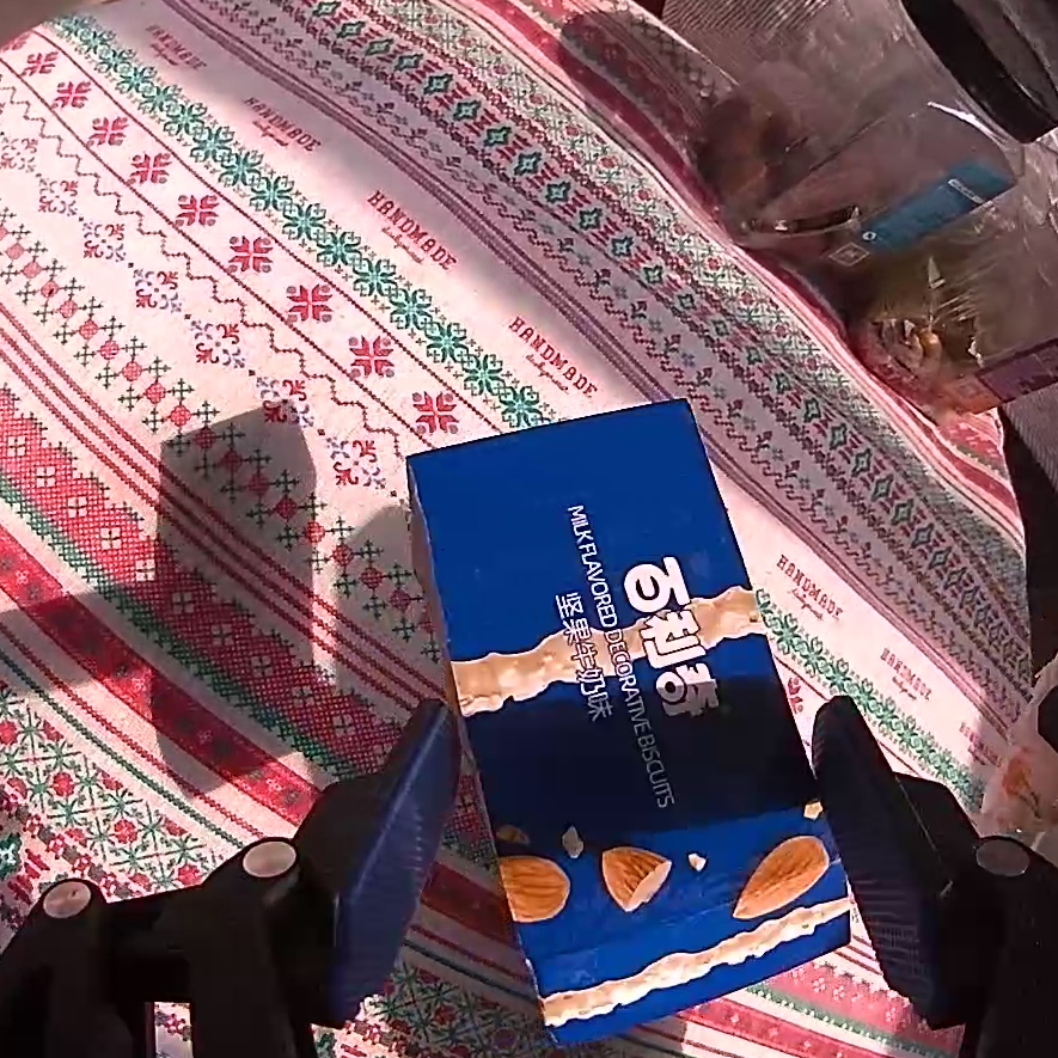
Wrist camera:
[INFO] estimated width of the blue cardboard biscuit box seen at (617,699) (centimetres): 5.2
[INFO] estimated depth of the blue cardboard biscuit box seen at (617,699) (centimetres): 11.7
